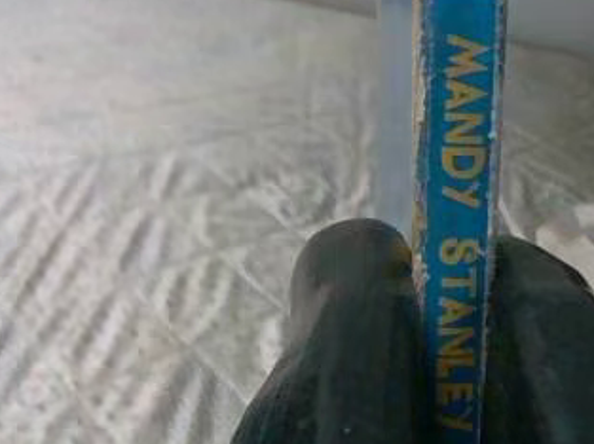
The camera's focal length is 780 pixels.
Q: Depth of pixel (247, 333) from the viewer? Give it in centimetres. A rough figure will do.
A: about 67 cm
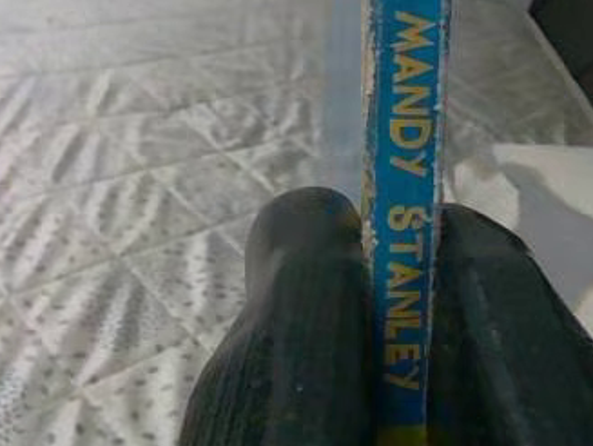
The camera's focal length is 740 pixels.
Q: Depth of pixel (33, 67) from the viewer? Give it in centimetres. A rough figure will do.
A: about 83 cm
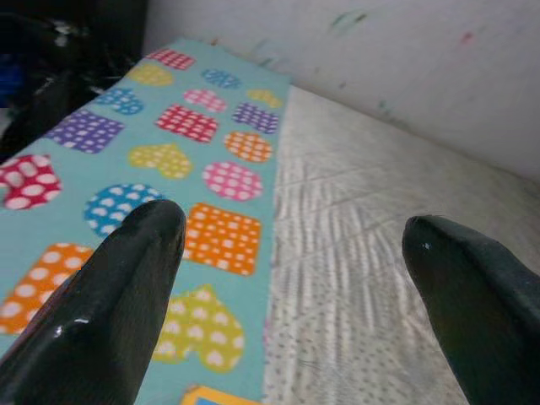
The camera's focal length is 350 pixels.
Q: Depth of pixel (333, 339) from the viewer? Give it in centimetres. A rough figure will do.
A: about 53 cm
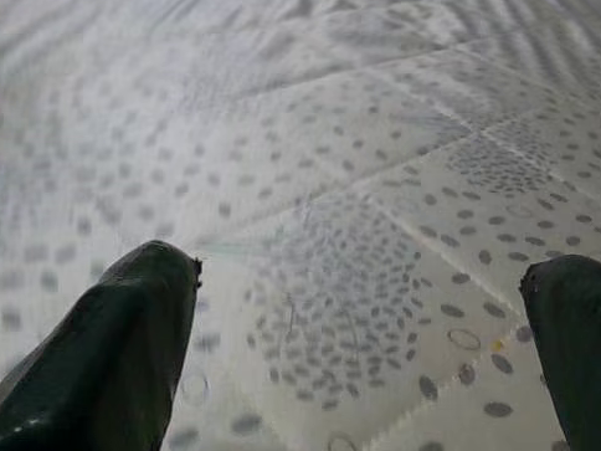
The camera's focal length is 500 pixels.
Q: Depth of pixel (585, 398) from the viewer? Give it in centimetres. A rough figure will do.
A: about 8 cm
